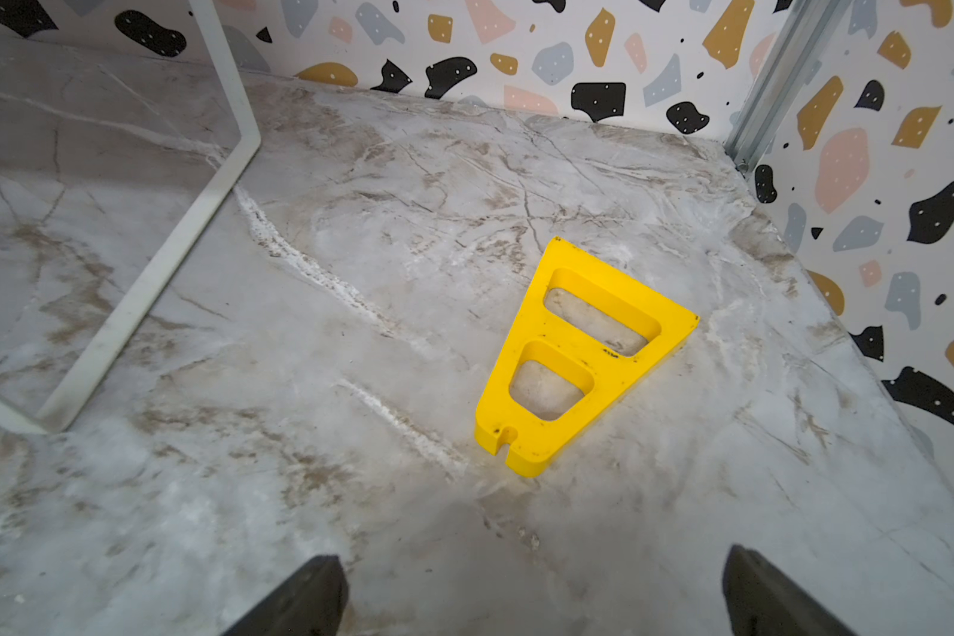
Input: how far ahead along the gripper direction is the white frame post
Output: about 6.9 cm
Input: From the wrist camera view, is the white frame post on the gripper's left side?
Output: yes
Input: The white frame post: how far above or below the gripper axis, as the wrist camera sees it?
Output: 0.3 cm up
